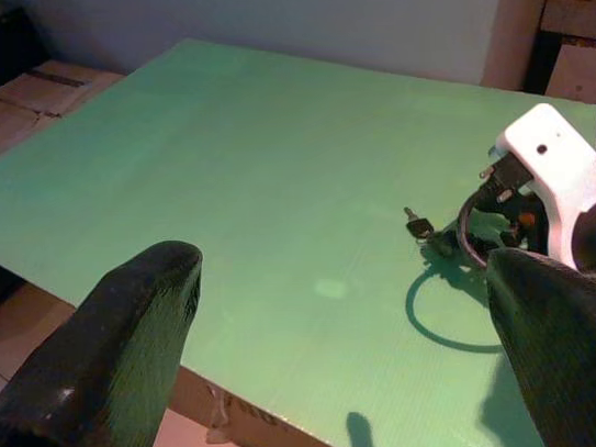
Prompt: Let me know the depth of the point at x=235, y=130.
Response: 51.9 cm.

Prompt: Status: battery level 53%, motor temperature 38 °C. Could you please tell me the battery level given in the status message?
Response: 53%

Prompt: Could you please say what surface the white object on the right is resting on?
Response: On the green tabletop.

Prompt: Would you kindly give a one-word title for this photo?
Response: Tabletop

Prompt: Between the point at x=578, y=372 and the point at x=235, y=130, what's the distance?
Response: 48.4 cm.

Prompt: Is it the point at x=578, y=372 or the point at x=412, y=231 that's farther from the camera?
Response: The point at x=412, y=231.

Prompt: Can you measure the point at x=41, y=59 to the key at pixel x=417, y=223?
Response: 85.9 cm.

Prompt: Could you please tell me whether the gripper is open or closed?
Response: It is open.

